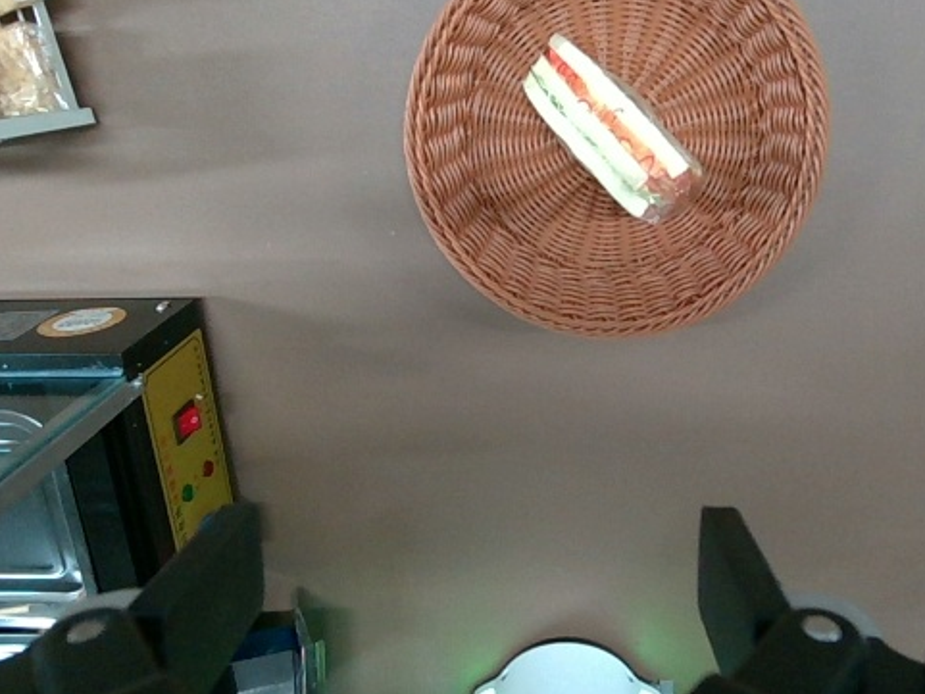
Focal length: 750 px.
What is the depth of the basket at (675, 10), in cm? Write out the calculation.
Real size ≈ 29.2 cm
Opposite edges: (443, 9), (790, 241)
Apparent size = sqrt((790 - 443)^2 + (241 - 9)^2) = 417 px
Distance = focal length * real size / apparent size = 750 * 29.2 / 417 = 52.5 cm
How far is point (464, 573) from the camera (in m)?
0.711
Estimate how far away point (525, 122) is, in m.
0.562
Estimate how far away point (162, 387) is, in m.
0.562
